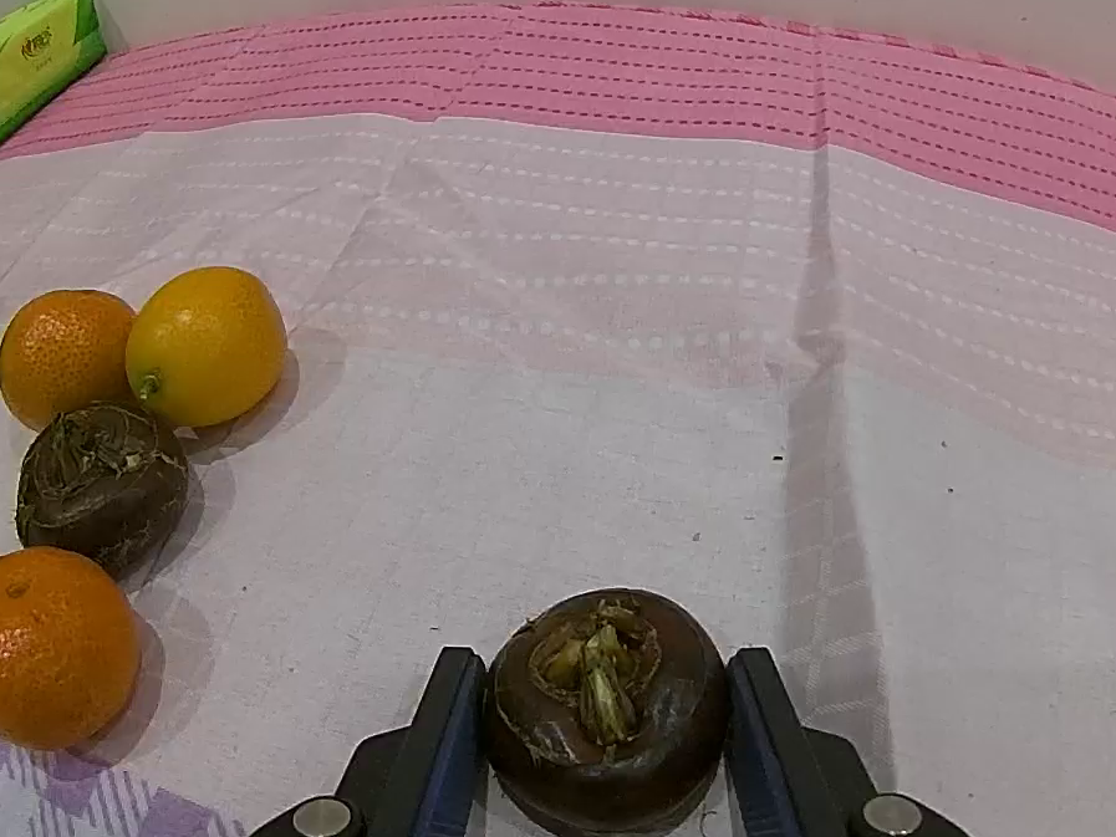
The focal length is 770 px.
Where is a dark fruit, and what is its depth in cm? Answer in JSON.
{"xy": [610, 703], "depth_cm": 10.1}
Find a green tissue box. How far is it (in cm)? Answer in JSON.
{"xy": [64, 30], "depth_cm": 34.4}
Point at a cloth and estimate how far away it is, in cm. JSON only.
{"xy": [1115, 473], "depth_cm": 15.5}
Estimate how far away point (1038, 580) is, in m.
0.137
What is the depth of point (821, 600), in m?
0.129
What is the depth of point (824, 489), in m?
0.145
